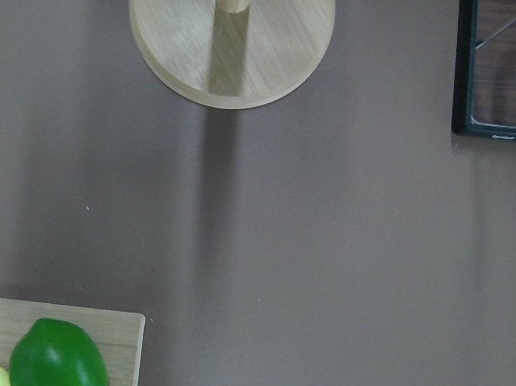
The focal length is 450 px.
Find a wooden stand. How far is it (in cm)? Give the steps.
Position in the image: (226, 52)
Edges: (142, 54), (324, 54)
Apparent size = 324 - 142 = 182 px
Real size: about 13.3 cm
Distance from the camera = focal length * real size / apparent size = 450 * 13.3 / 182 = 32.9 cm
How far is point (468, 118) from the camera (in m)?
0.323
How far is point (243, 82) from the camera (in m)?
0.322
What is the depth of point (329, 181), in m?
0.328
